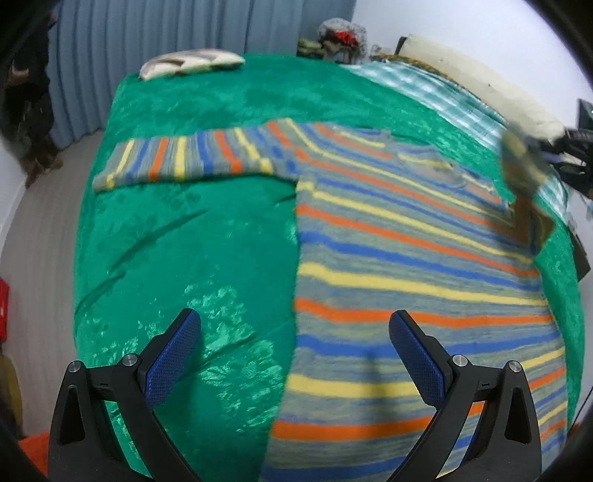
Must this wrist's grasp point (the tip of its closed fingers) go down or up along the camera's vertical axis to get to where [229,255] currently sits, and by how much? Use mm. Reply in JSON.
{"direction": "up", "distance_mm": 28}

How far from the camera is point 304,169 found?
23.1 cm

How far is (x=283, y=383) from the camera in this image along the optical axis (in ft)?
0.369

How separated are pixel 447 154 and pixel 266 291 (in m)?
0.463

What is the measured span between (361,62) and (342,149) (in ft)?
7.075

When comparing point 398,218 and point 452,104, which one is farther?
point 452,104

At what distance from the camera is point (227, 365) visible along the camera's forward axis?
0.374 ft

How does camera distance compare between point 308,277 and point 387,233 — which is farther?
point 387,233

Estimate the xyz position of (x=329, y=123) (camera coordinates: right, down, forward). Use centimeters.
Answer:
(5.9, -19.4, 32.6)

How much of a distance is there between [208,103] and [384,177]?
333mm

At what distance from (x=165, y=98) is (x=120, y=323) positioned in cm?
46.3

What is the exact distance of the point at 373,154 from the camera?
285 millimetres

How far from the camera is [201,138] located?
0.251 m

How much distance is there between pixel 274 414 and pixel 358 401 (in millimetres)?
49

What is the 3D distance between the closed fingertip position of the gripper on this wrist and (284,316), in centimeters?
1.5

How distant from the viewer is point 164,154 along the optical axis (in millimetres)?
220

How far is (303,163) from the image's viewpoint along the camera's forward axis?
24.0cm

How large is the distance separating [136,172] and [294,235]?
0.179 m

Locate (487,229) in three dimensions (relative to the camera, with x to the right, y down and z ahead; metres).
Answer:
(0.272, -0.022, 0.233)

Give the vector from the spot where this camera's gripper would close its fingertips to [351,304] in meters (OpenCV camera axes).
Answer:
(0.041, 0.006, 0.019)

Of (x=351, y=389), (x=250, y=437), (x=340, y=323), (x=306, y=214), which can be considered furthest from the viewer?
(x=306, y=214)

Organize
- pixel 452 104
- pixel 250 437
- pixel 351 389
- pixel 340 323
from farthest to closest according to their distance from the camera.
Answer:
1. pixel 452 104
2. pixel 340 323
3. pixel 351 389
4. pixel 250 437

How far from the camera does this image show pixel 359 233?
0.626 ft

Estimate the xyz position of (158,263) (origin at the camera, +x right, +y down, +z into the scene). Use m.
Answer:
(-0.093, 0.013, 0.140)

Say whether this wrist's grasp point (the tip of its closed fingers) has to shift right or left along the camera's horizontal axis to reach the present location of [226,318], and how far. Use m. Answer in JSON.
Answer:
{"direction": "left", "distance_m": 0.040}

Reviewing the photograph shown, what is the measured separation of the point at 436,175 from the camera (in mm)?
284

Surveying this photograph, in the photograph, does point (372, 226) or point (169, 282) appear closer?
point (169, 282)
